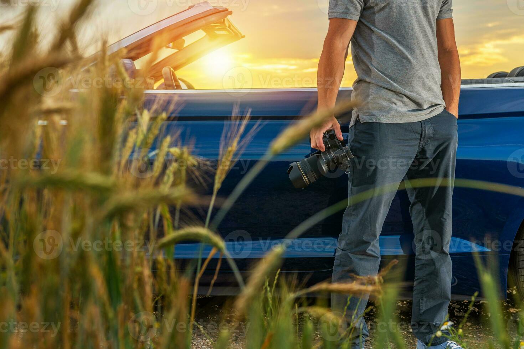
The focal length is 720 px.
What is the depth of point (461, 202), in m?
2.572
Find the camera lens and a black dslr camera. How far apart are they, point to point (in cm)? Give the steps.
Camera lens: pixel (305, 171), depth ≈ 227.7 cm
Black dslr camera: pixel (321, 162), depth ≈ 225.2 cm
Offset across the image ≈ 5.7 cm
Depth offset = 227.7 - 225.2 = 2.5 cm
Distance = √(offset across the image² + depth offset²) = √(5.7² + 2.5²) = 6.2 cm
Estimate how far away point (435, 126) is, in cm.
231.5
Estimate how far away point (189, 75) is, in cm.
288.6
